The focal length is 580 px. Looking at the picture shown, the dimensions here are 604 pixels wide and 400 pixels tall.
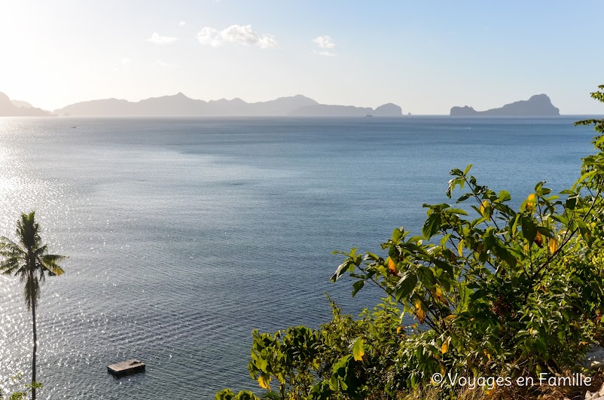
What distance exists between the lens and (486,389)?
7.56 m

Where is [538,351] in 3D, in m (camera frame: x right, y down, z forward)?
(2.95, 1.89, 7.19)

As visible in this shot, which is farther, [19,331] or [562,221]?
[19,331]

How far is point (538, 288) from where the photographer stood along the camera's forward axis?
7.44 meters

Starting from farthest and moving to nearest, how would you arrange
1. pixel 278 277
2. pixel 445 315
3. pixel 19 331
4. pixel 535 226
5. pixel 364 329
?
pixel 278 277
pixel 19 331
pixel 364 329
pixel 445 315
pixel 535 226

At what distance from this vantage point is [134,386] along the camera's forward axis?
50.6 meters

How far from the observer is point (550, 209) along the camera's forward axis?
769cm

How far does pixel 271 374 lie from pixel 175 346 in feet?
157

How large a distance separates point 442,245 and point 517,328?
137 centimetres

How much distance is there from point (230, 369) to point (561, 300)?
4882 cm

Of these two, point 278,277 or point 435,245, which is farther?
point 278,277

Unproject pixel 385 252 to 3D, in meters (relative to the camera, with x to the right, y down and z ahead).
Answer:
(8.36, 5.25, 57.25)

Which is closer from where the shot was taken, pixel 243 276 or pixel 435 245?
pixel 435 245

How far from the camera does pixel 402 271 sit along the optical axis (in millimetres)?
6812

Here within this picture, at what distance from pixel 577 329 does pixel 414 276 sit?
10.4ft

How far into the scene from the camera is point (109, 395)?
49.2 meters

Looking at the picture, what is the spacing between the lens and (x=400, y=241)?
692 centimetres

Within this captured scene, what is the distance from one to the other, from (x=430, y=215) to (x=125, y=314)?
62774 millimetres

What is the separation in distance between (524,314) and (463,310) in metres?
0.80

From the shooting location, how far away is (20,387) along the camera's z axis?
165 feet

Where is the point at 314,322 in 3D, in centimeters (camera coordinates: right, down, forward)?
(130, 1272, 5997)

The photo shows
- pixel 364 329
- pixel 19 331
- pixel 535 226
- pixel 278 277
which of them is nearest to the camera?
pixel 535 226

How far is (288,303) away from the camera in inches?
2584
